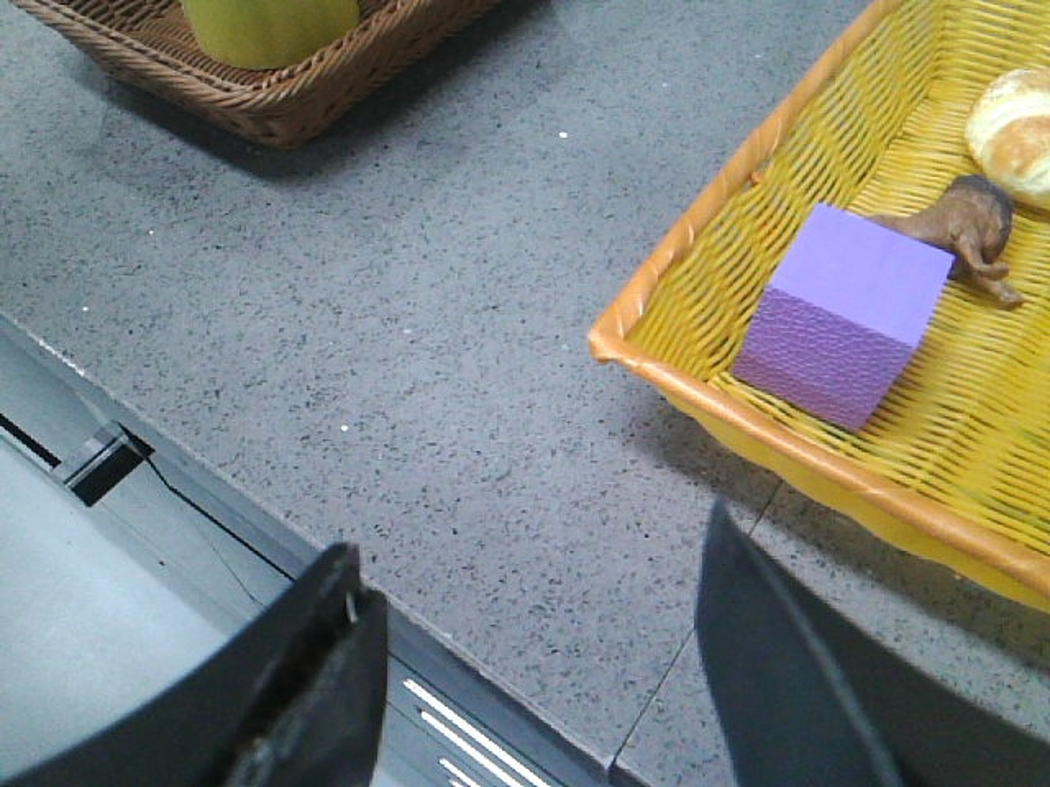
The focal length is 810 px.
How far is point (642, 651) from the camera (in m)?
0.31
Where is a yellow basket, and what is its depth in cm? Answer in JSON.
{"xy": [945, 474], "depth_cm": 33.9}
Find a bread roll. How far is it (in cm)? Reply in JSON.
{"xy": [1008, 127], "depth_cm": 42.4}
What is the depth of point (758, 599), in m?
0.09
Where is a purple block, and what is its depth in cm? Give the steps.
Pixel: (850, 295)
Edges: (803, 408), (881, 227)
Span in the image = sqrt((881 - 803)^2 + (408 - 227)^2) = 197 px
True span ≈ 8.1 cm
Distance = focal length * true span / span in the image = 810 * 8.1 / 197 = 33.3 cm
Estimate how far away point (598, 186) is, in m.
0.47
